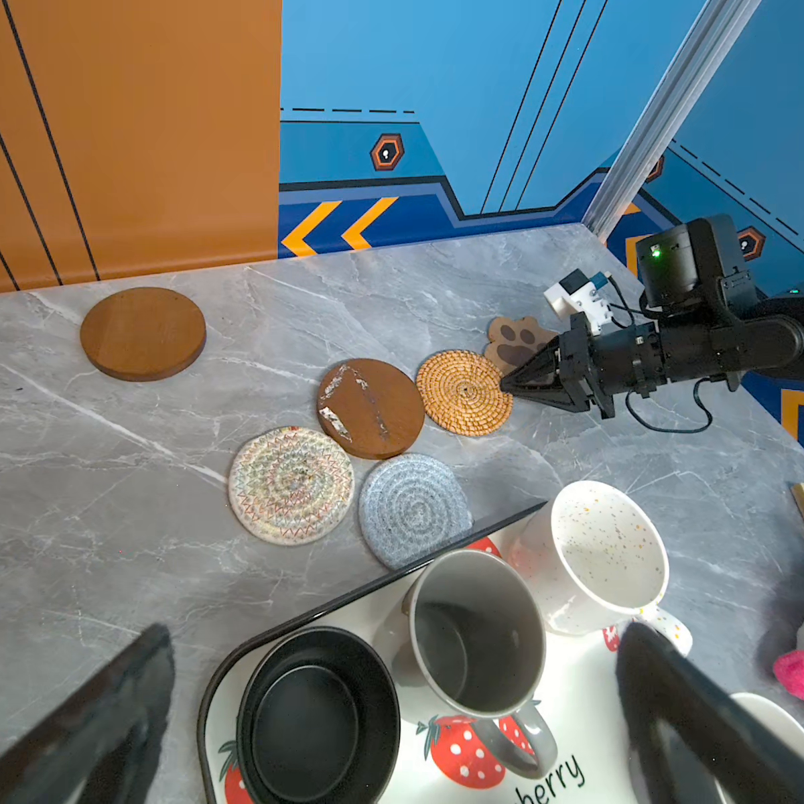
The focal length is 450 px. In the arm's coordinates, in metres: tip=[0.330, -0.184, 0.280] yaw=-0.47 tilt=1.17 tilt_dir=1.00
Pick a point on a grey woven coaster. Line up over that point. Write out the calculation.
Grey woven coaster: at (415, 512)
Going straight down, the gripper lands at: (299, 748)
Gap right in the picture ≈ 0.081 m
Gap up in the picture ≈ 0.160 m
Picture right, in the arm's axes = (cos(yaw), sin(yaw)) = (cos(-0.47), sin(-0.47)) = (0.892, -0.453)
Picture up, in the arm's axes = (-sin(yaw), cos(yaw)) = (0.453, 0.892)
Move = gap right * picture right + gap up * picture up = 0.081 * (0.892, -0.453) + 0.160 * (0.453, 0.892) = (0.145, 0.106) m
Target = tip + move = (0.330, -0.184) + (0.145, 0.106) = (0.475, -0.078) m
Length of the move = sqrt(0.145^2 + 0.106^2) = 0.180 m
Lined up before the move (within 0.02 m)? 0.180 >= 0.02, so no
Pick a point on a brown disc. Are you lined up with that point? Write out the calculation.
Brown disc: at (147, 327)
Going straight down, the gripper lands at: (299, 748)
Gap right in the picture ≈ -0.188 m
Gap up in the picture ≈ 0.309 m
Picture right, in the arm's axes = (cos(yaw), sin(yaw)) = (cos(-0.47), sin(-0.47)) = (0.892, -0.453)
Picture up, in the arm's axes = (-sin(yaw), cos(yaw)) = (0.453, 0.892)
Move = gap right * picture right + gap up * picture up = -0.188 * (0.892, -0.453) + 0.309 * (0.453, 0.892) = (-0.028, 0.361) m
Target = tip + move = (0.330, -0.184) + (-0.028, 0.361) = (0.302, 0.177) m
Length of the move = sqrt((-0.028)^2 + 0.361^2) = 0.362 m
Lined up (within 0.02 m)? 0.362 >= 0.02, so no
